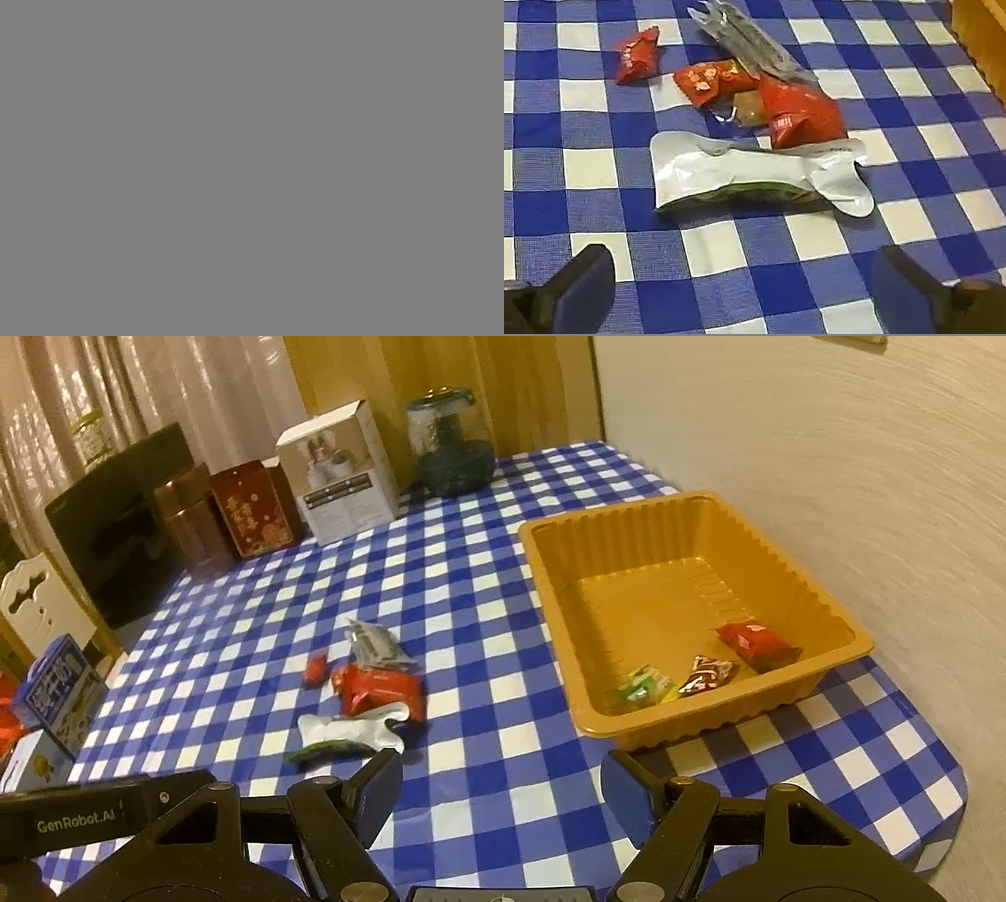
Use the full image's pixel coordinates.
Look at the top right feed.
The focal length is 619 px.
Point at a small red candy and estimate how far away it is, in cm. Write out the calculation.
Pixel: (637, 54)
Opposite edges: (637, 33), (637, 84)
Size in pixels = 84 - 33 = 51 px
True size ≈ 3.3 cm
Distance = focal length * true size / size in pixels = 619 * 3.3 / 51 = 40.1 cm
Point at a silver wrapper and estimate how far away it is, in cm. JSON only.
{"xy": [749, 38], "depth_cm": 37.6}
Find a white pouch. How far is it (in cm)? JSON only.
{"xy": [753, 174], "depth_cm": 31.2}
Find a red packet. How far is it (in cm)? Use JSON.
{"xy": [799, 112], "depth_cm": 33.1}
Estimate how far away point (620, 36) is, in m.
0.405
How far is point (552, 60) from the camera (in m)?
0.376
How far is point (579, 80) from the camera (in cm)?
36.8
